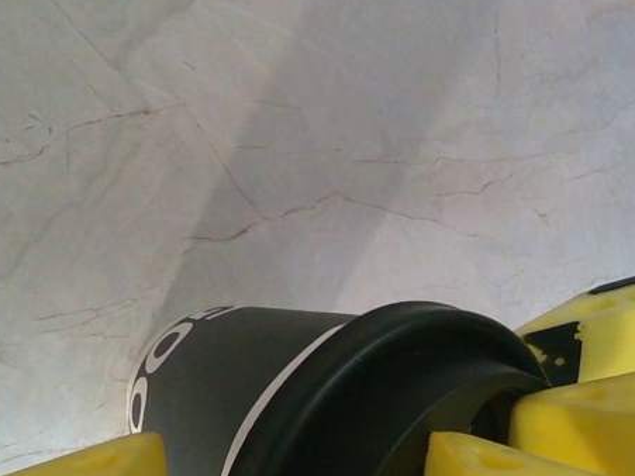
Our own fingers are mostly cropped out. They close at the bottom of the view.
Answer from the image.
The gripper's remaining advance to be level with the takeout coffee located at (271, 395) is 1.1 cm.
